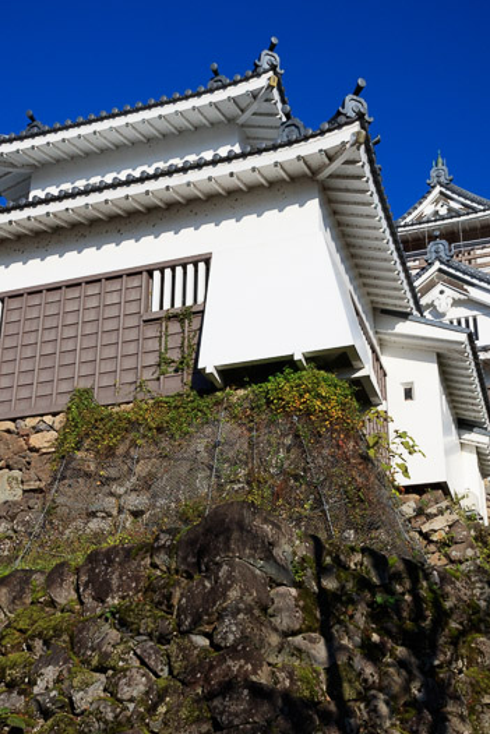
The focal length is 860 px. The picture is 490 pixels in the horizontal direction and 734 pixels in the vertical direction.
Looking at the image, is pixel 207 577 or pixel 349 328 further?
pixel 349 328

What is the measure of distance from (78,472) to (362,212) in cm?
597

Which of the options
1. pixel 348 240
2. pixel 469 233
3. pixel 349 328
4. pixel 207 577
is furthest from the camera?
pixel 469 233

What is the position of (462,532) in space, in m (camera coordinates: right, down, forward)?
(3.57, 2.72, 14.12)

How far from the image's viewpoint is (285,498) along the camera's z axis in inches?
386

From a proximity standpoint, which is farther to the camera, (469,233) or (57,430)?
(469,233)

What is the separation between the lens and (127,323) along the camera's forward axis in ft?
44.7

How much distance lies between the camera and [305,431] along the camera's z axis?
10816 mm

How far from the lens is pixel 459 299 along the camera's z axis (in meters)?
24.4

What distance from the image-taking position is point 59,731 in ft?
23.0

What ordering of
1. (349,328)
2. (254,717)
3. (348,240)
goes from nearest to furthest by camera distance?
(254,717), (349,328), (348,240)

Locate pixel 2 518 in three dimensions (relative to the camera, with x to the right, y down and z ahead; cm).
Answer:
(-356, 222, 1242)

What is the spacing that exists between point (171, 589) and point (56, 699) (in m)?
1.37

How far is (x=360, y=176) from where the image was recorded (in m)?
13.1

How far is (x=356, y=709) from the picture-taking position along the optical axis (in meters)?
7.18

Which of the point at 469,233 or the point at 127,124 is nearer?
the point at 127,124

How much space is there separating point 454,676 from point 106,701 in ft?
10.6

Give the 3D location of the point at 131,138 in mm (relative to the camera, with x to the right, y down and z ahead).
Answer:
(-2196, -4387, 17015)

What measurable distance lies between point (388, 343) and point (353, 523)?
6909 mm

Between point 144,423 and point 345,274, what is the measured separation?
4055 millimetres

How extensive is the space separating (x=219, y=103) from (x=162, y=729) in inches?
484

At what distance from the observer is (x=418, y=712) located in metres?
7.57

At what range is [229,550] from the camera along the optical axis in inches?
303
